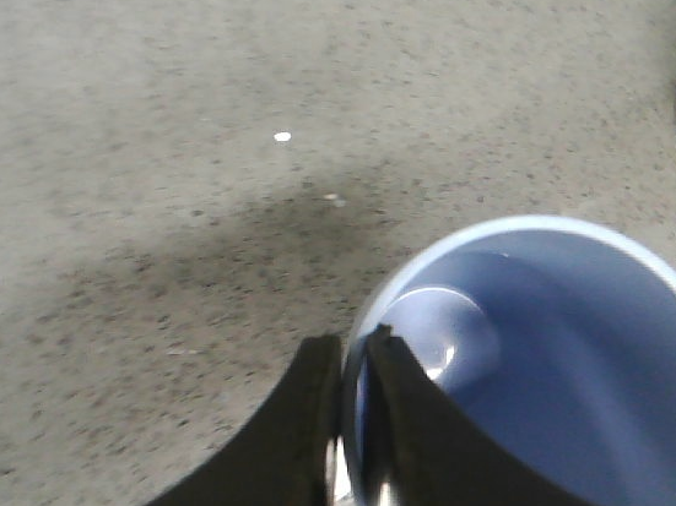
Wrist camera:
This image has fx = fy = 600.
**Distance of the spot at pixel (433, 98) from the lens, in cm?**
That's 28.6 centimetres.

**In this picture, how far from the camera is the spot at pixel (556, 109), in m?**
Its depth is about 0.299 metres.

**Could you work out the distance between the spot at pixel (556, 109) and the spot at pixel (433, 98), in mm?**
Close to 64 millimetres.

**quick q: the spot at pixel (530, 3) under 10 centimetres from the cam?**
no

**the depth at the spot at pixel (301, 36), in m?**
About 0.277 metres.

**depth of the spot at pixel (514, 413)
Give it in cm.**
Roughly 16.8 centimetres.

